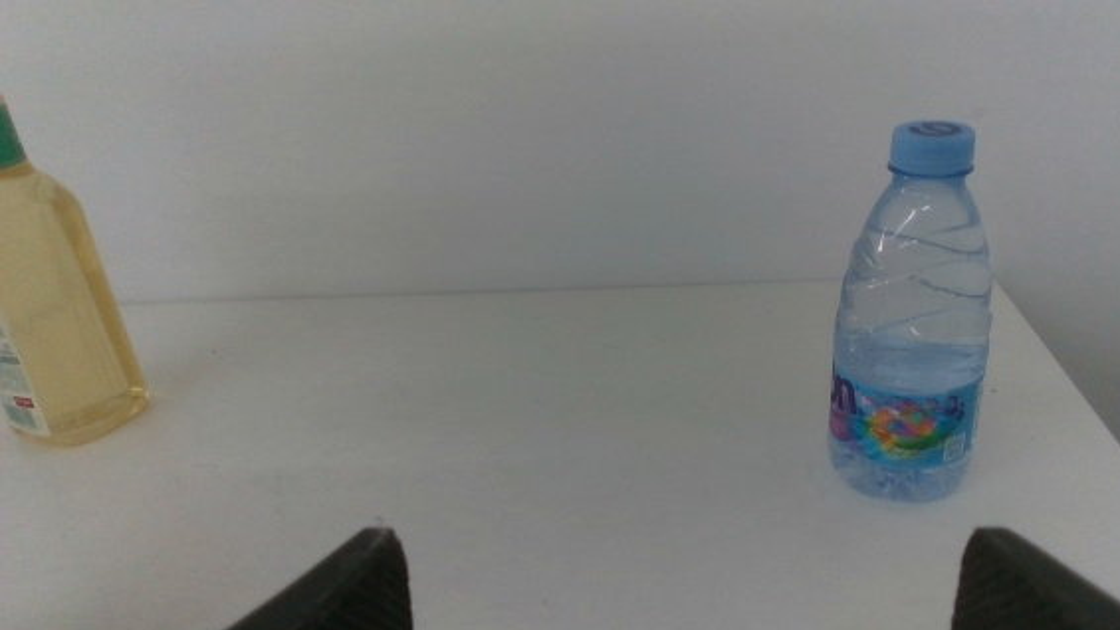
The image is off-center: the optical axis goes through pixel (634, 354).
Q1. What is the camera-relative position of the bottle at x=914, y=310, in cm, with the axes x right, y down, z forward?
A1. (11.3, -1.8, 36.3)

